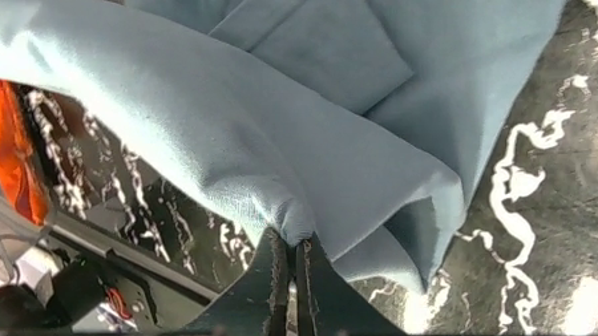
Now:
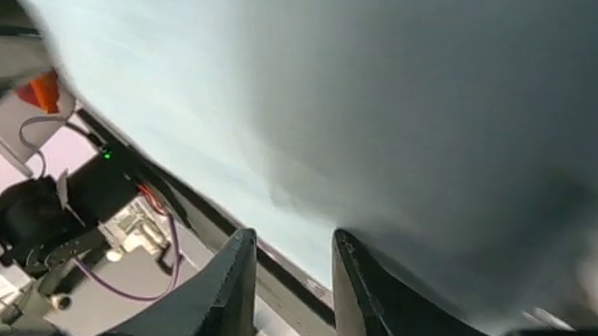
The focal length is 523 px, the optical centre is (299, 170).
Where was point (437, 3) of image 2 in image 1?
[445, 95]
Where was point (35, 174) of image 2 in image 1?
[12, 280]
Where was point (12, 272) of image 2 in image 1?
out of view
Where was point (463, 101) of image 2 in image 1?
[450, 127]
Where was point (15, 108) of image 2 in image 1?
[8, 219]
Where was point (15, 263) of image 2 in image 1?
out of view
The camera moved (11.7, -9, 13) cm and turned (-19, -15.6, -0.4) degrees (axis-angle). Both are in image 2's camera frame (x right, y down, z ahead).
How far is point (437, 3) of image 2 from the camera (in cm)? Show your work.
In image 1: (445, 95)
Lens distortion: small
Corrected for the turn = (445, 95) rotated by (19, 15.6, 0.4) degrees = (649, -123)
Parallax in x = 649 - 437 = 212 px
Pixels from centre = 649 - 299 = 350 px
Depth = (focal length * move right - pixels from centre * move ahead) / parallax = (523 * 11.7 - 350 * 13) / 212 = (6119.1 - 4550) / 212 = 1569.1 / 212 = 7.4 cm
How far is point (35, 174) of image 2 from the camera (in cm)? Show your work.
In image 1: (12, 280)
Lens distortion: small
Corrected for the turn = (12, 280) rotated by (19, 15.6, 0.4) degrees = (180, 100)
Parallax in x = 180 - 35 = 145 px
Pixels from centre = 180 - 299 = -119 px
Depth = (focal length * move right - pixels from centre * move ahead) / parallax = (523 * 11.7 - (-119) * 13) / 145 = (6119.1 - (-1547)) / 145 = 7666.1 / 145 = 52.9 cm
